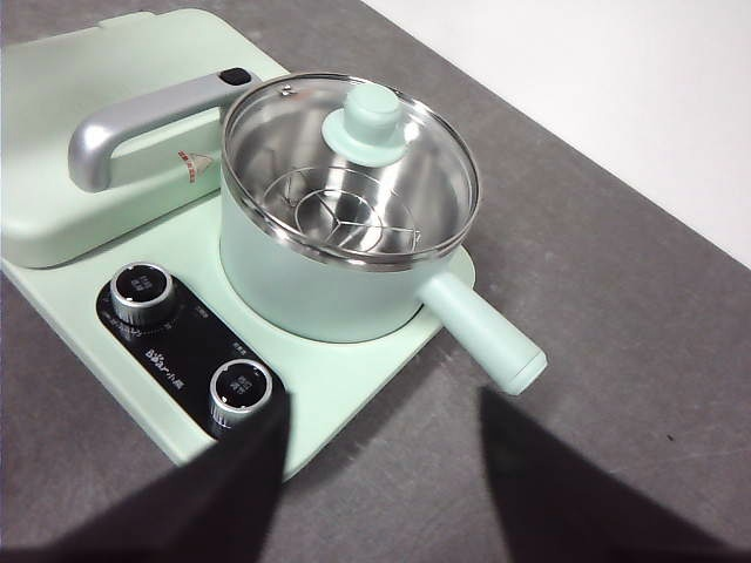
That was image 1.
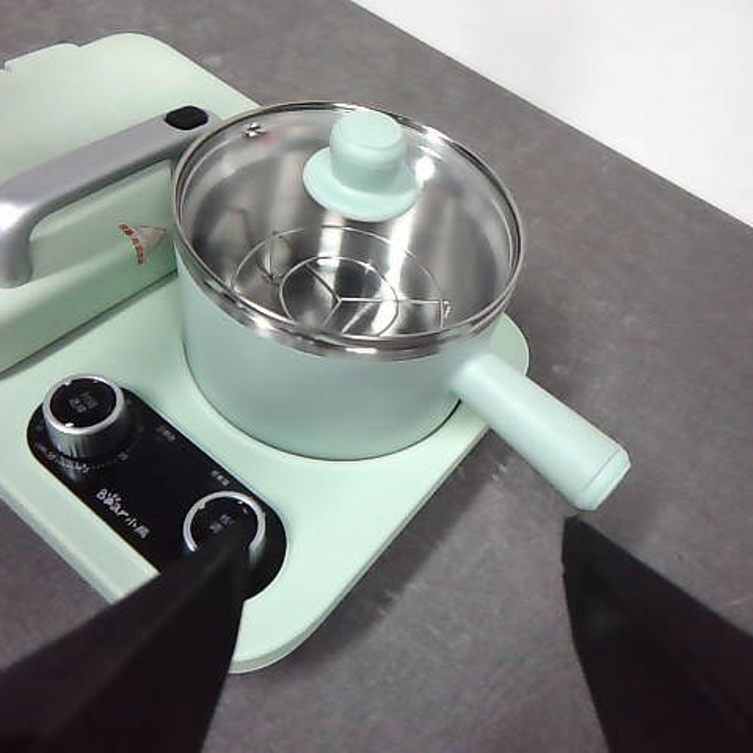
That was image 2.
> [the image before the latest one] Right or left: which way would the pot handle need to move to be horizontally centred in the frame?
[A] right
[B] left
A
